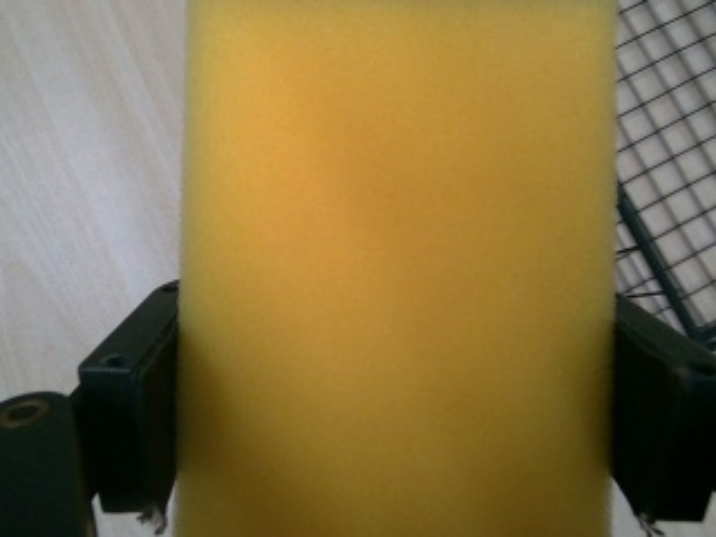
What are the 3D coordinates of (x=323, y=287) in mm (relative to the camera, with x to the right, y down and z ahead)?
(-5, 3, 67)

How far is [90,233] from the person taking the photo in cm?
18.9

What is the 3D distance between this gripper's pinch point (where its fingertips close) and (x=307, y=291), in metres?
0.047

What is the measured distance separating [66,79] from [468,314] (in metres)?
0.205

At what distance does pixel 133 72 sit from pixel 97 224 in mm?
66

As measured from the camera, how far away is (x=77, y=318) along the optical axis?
186 mm

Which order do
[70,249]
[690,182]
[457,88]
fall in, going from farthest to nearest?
[690,182] → [70,249] → [457,88]

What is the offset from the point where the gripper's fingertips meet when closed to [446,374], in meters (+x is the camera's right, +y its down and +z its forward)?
(0.009, 0.008, -0.044)

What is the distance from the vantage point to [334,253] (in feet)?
0.219

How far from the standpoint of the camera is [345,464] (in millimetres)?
69

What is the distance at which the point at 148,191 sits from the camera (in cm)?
19.3

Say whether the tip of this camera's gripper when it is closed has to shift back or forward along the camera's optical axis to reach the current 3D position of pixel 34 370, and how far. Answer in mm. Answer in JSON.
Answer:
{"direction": "forward", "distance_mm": 70}

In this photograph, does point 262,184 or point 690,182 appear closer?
point 262,184

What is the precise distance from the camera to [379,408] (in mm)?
69

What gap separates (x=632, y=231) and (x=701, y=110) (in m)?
0.064

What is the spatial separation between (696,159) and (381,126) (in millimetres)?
205

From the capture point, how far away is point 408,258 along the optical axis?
0.221ft

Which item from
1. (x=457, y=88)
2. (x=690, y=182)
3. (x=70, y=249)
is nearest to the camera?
(x=457, y=88)

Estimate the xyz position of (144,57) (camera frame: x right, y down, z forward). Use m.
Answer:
(-0.090, -0.089, 0.198)

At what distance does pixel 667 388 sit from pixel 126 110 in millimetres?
205

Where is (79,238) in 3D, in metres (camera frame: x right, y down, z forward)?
(-0.112, -0.012, 0.189)

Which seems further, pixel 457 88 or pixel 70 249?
pixel 70 249

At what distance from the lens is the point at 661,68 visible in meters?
0.216

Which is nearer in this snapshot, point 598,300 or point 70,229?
point 598,300

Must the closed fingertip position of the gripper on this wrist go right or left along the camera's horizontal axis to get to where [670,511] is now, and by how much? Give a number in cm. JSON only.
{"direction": "right", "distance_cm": 4.0}

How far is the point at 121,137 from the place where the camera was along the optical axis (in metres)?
0.194
